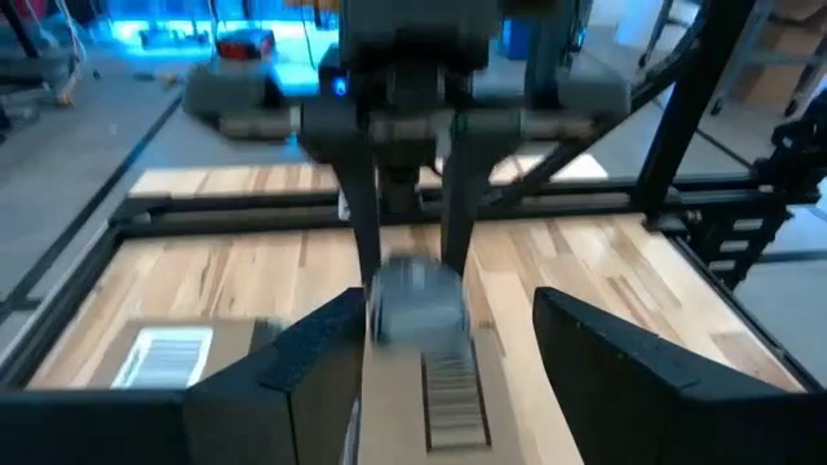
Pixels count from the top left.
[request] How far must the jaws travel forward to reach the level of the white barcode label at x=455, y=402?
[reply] 0.115 meters
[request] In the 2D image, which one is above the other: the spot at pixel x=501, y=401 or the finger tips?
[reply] the finger tips
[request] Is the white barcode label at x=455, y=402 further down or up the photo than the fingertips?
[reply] down
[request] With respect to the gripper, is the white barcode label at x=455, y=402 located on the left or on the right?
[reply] right
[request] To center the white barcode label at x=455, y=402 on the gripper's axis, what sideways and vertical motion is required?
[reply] 0.014 meters to the right, then 0.132 meters down
